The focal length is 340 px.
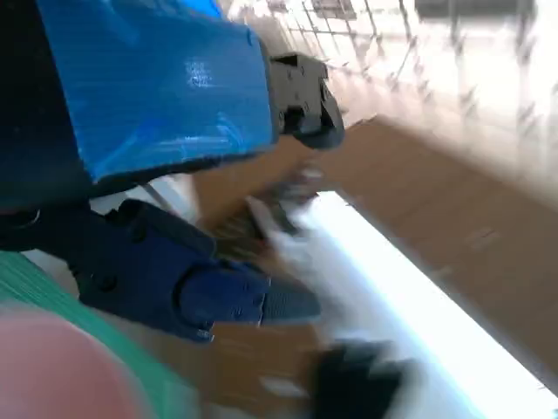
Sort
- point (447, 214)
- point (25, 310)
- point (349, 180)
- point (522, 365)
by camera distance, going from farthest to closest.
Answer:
point (349, 180) → point (447, 214) → point (522, 365) → point (25, 310)

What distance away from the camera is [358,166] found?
119.06 inches

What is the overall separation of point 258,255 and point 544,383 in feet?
6.812

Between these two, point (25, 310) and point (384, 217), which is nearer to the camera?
point (25, 310)

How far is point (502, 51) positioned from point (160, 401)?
3011 mm

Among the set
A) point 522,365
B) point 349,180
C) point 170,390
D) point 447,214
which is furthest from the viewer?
point 349,180

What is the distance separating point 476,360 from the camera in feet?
5.364

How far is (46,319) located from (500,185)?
2.452 metres

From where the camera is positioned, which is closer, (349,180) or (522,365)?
(522,365)

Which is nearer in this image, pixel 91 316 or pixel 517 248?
pixel 91 316

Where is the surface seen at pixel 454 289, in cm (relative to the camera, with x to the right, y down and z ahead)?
(95.8, 42.0, 184.0)

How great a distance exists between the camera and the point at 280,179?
3715 millimetres

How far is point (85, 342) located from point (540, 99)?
9.763 ft

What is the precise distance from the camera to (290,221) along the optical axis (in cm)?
315.8

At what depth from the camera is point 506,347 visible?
1514 millimetres

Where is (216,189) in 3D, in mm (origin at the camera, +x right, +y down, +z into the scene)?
(-676, -241, 3788)

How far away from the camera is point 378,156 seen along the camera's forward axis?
9.800ft

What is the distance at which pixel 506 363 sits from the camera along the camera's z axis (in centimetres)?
156.2

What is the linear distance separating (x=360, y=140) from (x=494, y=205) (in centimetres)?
151.3

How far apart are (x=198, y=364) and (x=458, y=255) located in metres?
1.682

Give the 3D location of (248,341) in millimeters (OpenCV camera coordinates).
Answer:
(-192, 837, 2200)

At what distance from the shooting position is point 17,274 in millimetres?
407

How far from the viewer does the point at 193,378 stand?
1.977 meters
